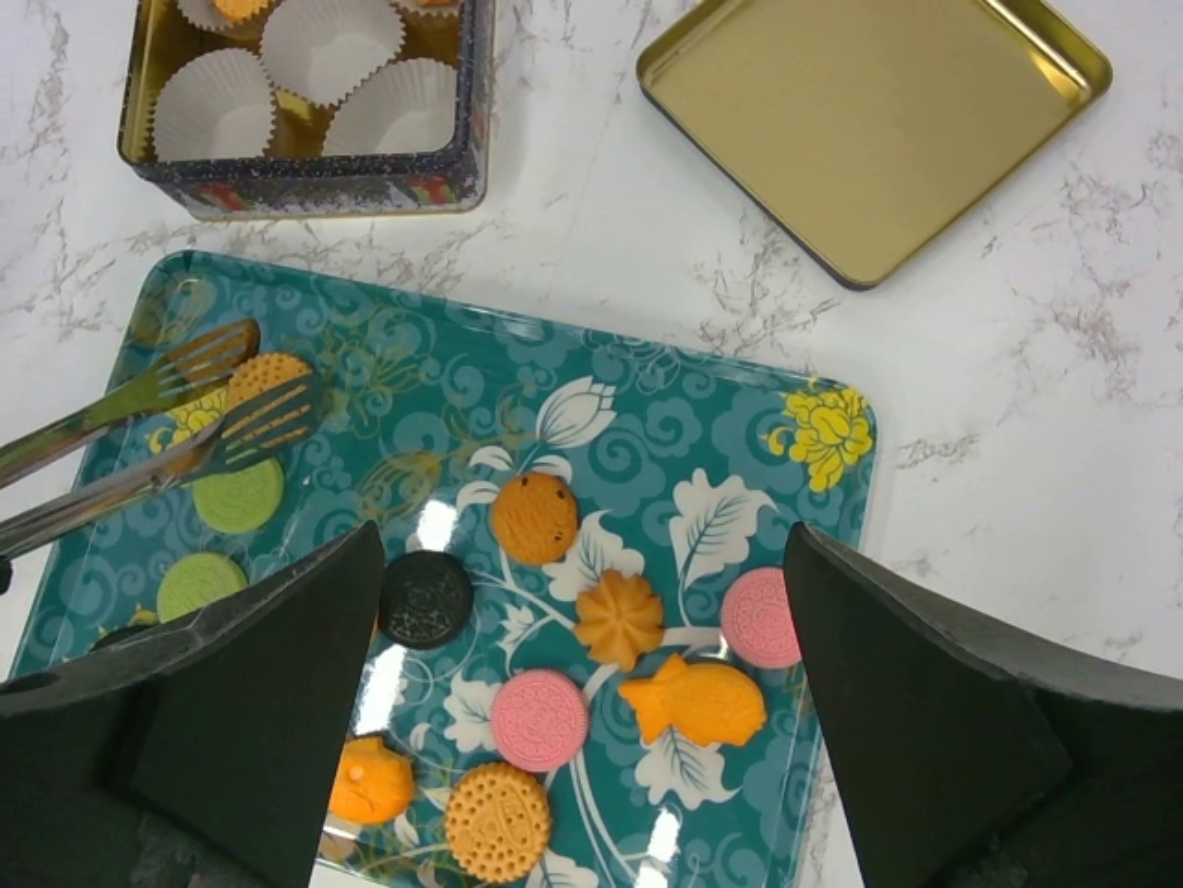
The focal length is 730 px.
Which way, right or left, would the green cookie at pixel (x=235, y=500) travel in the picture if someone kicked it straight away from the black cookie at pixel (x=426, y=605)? Left.
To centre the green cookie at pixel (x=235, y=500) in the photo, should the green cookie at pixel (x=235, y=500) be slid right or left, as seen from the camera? Right.
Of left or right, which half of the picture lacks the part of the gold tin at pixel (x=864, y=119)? Left.
